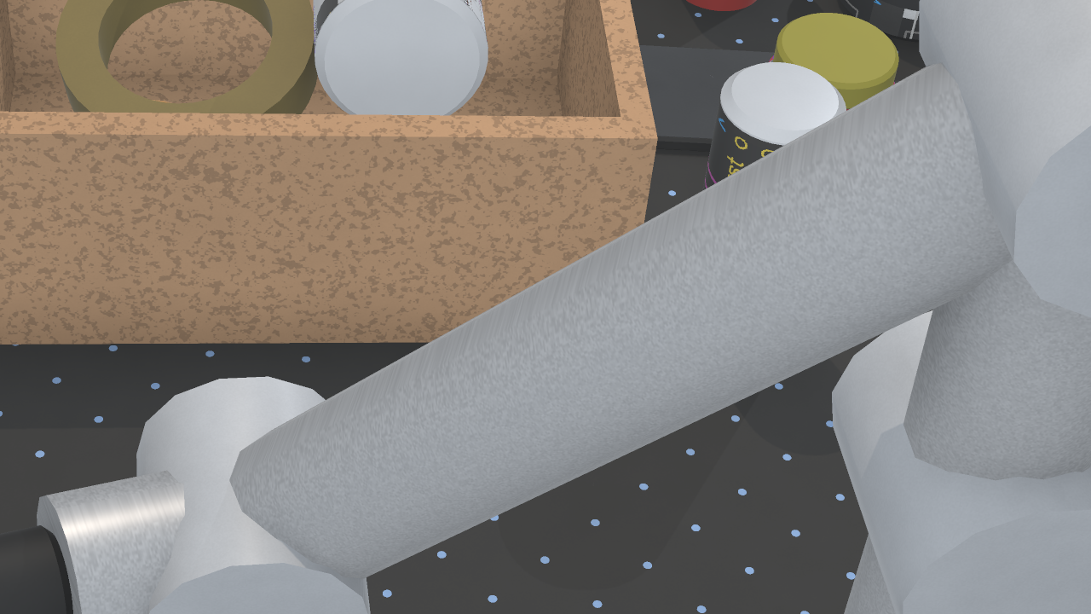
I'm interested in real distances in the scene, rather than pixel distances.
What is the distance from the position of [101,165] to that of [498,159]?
16.2 centimetres

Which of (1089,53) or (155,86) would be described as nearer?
(1089,53)

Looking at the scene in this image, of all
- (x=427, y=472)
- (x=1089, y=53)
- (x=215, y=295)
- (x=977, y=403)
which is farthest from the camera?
(x=215, y=295)

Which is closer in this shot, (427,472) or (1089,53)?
(1089,53)

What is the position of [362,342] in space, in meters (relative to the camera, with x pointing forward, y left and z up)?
(0.927, 0.082, -0.016)

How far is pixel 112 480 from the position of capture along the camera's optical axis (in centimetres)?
85.8

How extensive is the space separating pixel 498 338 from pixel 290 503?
0.105 metres

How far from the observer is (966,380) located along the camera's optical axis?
1.963 ft

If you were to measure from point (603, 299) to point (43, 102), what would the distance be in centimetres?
49.2

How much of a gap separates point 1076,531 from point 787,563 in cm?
25.5

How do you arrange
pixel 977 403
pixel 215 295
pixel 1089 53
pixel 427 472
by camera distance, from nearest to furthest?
pixel 1089 53
pixel 977 403
pixel 427 472
pixel 215 295

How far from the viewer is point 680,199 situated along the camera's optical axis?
3.329ft

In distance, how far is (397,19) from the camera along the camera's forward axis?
0.868 metres

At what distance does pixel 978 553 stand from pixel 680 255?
0.126 meters

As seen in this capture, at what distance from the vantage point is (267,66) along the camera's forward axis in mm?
900

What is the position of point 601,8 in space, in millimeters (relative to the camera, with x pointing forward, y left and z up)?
(919, -25, 132)

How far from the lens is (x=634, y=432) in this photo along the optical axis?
634mm

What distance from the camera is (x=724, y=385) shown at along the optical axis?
612 mm

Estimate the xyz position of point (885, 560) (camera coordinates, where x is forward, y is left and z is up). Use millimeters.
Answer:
(643, -105, -79)

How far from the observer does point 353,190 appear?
0.863 m

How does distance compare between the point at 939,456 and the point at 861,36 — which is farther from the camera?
the point at 861,36

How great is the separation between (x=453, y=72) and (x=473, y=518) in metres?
0.267

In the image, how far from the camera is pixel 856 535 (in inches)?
34.33
